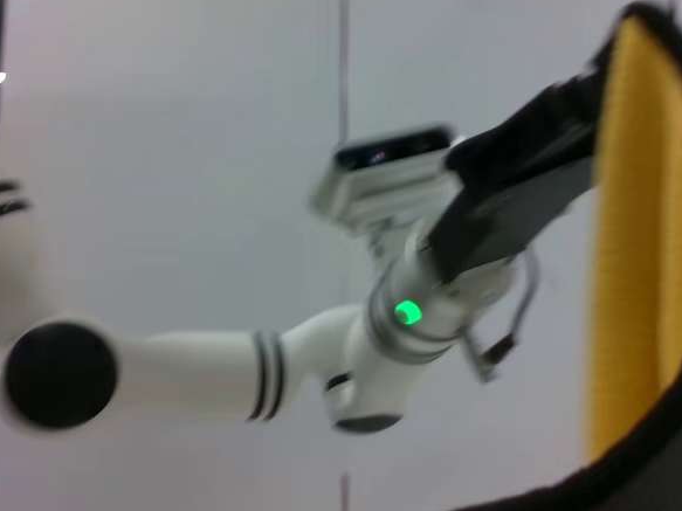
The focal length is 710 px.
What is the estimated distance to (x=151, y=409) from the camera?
0.452m

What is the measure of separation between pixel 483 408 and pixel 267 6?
0.515 meters

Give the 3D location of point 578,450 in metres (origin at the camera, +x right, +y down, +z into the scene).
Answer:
(0.250, 0.206, 0.754)

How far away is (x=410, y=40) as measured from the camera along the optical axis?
82.2 centimetres

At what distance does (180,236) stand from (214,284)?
0.065 meters

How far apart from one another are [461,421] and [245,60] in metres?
0.469

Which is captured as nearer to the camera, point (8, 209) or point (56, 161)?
point (8, 209)

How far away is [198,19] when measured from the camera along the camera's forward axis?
82.2 cm

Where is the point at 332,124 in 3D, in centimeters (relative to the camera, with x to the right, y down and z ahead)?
(-0.9, -14.9, 80.3)

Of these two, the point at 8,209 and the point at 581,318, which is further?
the point at 581,318

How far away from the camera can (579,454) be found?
0.754 meters

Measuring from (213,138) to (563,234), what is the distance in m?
0.403

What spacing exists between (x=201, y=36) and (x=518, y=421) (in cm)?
55.5

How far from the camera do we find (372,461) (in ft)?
2.436

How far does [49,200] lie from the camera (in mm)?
778

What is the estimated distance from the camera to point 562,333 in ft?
2.523

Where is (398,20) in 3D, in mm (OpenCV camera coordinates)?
(66, -273, 826)

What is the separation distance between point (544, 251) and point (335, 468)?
0.324 m

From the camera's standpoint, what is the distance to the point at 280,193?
0.789 metres

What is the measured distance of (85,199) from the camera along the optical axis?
781 millimetres
